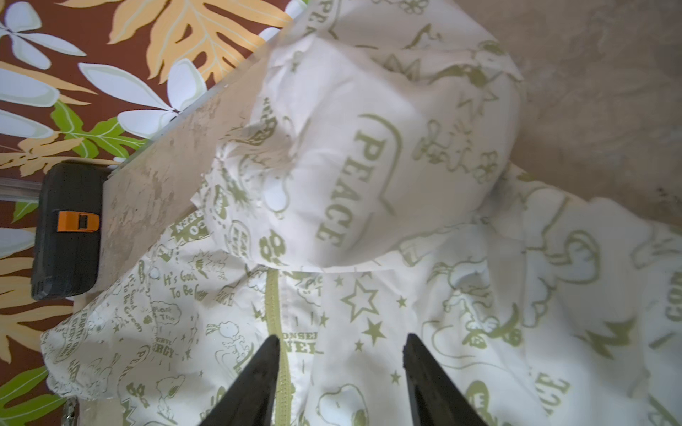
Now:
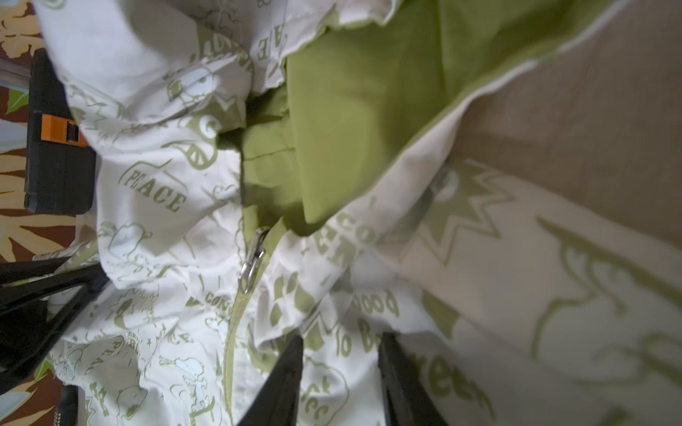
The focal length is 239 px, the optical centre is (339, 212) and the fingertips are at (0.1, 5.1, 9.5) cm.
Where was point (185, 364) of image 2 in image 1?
[225, 327]
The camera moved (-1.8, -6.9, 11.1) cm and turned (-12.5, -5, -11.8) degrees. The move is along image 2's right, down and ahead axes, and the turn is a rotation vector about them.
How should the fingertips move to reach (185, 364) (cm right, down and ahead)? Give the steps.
Same point in image 1: (225, 327)
Lens distortion: small
Without the rotation = (225, 327) rotated by (12.5, 5, 11.8) degrees = (242, 245)
Parallax in y = 245 − 364 = -119 px
Pixels from centre = 245 − 212 = 33 px
Depth = (focal length × move down − pixels from centre × move ahead) / parallax = (239 × (-6.9) − 33 × 11.1) / (-119) = (-1649.1 − 366.3) / (-119) = -2015.4 / (-119) = 16.9 cm
Right of the camera ≈ -10.9 cm
Down from the camera ≈ 10.0 cm
Offset = (right, down, depth) − fingertips = (-10.9, 10.0, 16.9) − (0.1, 5.1, 9.5) = (-11.0, 4.9, 7.4) cm
Between the fingers? no
